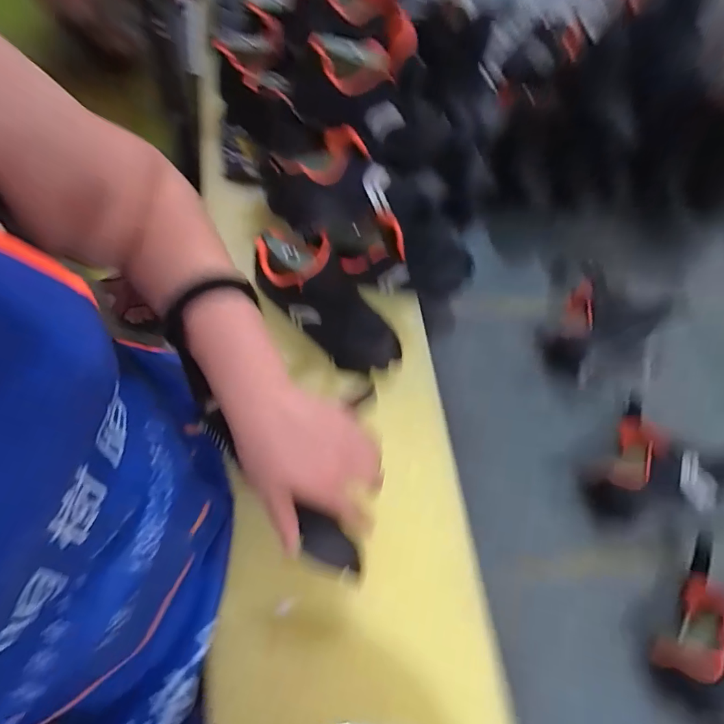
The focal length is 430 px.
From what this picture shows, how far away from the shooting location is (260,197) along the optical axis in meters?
0.584

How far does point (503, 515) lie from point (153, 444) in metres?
0.475

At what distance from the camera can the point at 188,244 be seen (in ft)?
1.060

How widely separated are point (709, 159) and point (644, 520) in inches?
25.14

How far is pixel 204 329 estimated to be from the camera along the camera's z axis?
318 mm

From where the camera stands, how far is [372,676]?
14.21 inches

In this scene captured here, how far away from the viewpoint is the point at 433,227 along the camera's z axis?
1.756ft

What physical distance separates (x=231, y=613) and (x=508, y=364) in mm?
432

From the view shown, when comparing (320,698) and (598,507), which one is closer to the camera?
(320,698)

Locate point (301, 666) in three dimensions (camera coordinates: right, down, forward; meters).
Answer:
(-0.055, 0.272, 0.373)

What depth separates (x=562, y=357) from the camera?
22.47 inches

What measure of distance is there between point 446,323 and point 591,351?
7.16 inches

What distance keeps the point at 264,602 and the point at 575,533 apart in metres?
0.402

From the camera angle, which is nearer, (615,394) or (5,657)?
(5,657)

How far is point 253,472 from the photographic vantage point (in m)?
0.330

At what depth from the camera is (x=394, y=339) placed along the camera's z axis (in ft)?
1.665

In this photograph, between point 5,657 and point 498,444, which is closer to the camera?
point 5,657

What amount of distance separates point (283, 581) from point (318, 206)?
15.36 inches

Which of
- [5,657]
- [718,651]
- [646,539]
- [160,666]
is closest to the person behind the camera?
[5,657]

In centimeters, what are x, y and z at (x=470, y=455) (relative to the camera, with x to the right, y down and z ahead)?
(14.8, 13.1, 60.7)

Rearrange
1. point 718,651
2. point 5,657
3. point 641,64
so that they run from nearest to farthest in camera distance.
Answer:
point 5,657 < point 718,651 < point 641,64

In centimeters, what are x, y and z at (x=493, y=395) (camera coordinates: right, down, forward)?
(17.0, 4.6, 57.7)

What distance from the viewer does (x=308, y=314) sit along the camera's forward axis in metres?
0.480
